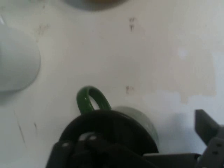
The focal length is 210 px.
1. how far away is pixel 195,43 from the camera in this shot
8.9in.
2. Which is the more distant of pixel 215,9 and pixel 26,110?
Pixel 26,110.
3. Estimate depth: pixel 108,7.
9.8in.
